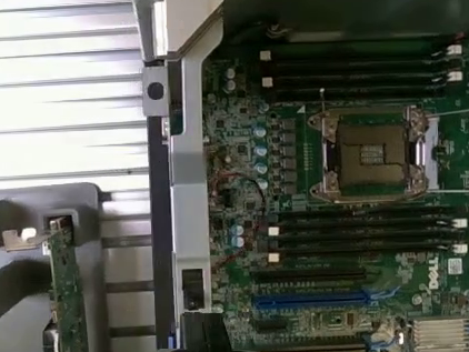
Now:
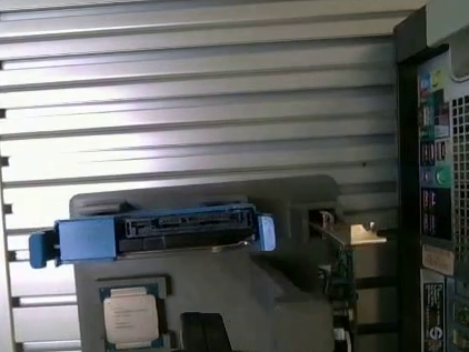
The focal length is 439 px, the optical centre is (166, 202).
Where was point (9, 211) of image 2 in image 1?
out of view
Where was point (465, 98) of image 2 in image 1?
hidden
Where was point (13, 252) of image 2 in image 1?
out of view
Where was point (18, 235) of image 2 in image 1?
out of view
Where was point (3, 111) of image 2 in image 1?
out of view
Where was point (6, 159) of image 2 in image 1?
out of view
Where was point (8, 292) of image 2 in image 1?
out of view
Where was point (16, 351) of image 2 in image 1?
out of view
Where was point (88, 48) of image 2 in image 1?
out of view
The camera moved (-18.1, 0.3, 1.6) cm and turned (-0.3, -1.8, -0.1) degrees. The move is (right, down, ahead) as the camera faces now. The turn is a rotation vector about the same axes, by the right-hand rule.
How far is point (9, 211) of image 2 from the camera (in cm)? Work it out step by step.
In image 1: out of view, so can't triangulate
Depth by eye ≈ 36.5 cm
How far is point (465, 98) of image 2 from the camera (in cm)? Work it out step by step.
In image 1: hidden, so can't triangulate
Depth by eye ≈ 27.7 cm
